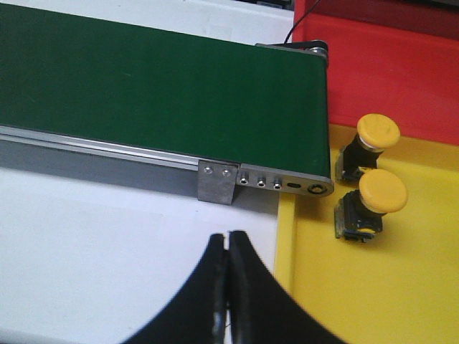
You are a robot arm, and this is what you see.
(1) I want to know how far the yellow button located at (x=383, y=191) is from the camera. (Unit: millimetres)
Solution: ~276 mm.
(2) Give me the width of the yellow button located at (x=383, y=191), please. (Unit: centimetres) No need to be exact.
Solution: ~4 cm.
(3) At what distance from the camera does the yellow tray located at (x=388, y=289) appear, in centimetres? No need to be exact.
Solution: ~31 cm.
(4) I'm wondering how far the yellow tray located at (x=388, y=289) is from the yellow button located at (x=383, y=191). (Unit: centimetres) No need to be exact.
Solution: ~10 cm.
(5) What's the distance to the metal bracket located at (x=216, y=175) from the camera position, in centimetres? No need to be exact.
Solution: ~30 cm.
